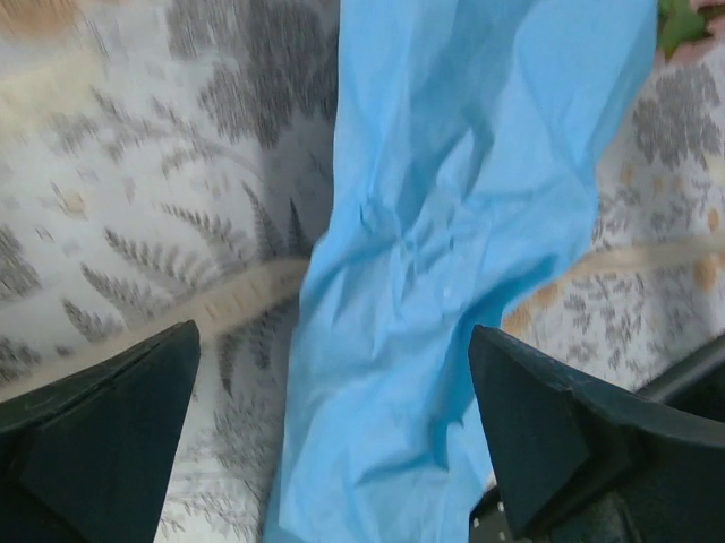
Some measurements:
| L/R of the crinkled blue paper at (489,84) w.r.t. gripper | Right. |
| remaining stroke from the gripper tips to the crinkled blue paper | 128 mm. |
